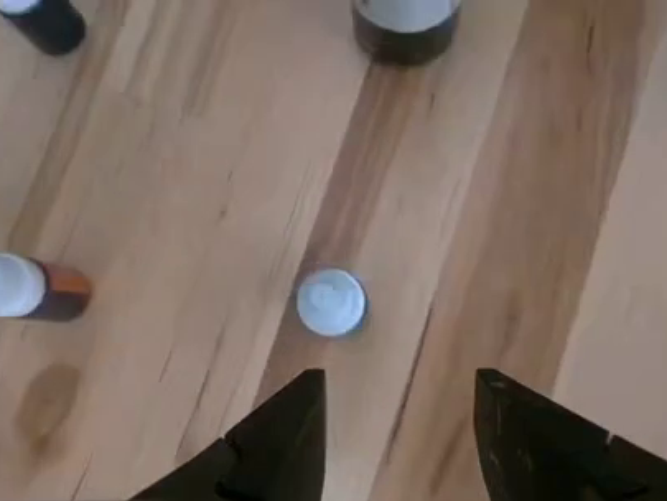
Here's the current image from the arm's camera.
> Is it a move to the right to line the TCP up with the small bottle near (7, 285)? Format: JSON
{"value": false}
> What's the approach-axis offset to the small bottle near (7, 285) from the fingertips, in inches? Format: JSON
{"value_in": 1.6}
